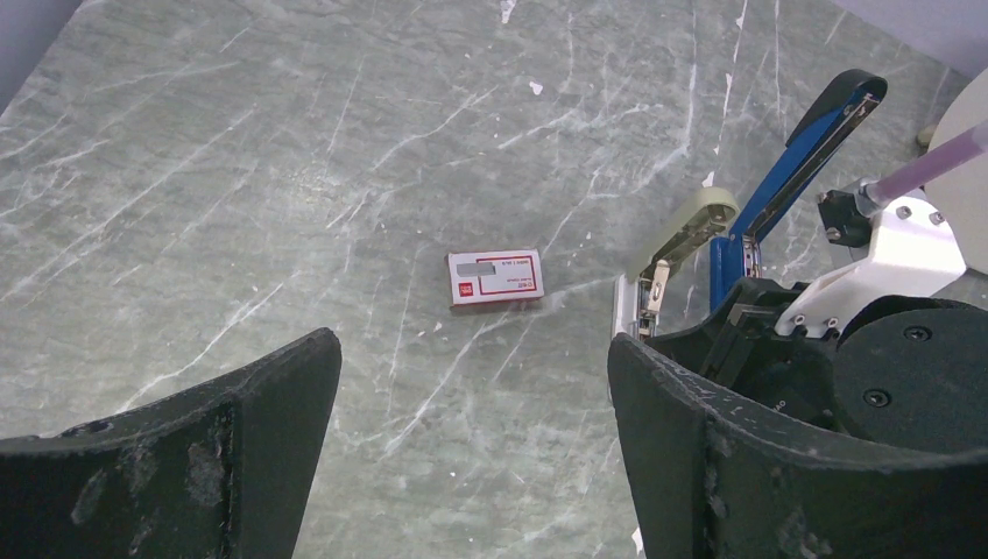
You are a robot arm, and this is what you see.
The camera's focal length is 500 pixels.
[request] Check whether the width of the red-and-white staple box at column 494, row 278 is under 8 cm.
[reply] Yes.
